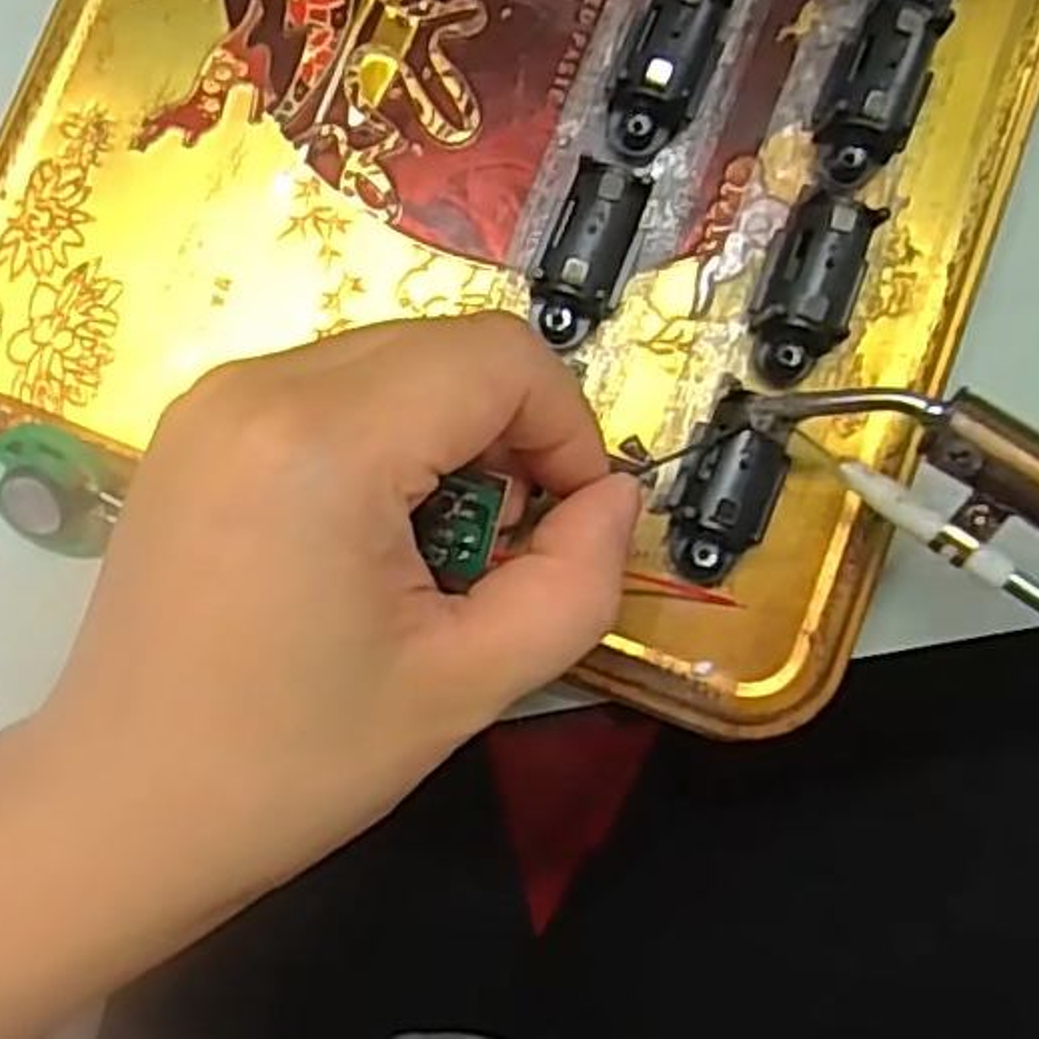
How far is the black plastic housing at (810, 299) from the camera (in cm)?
20.5
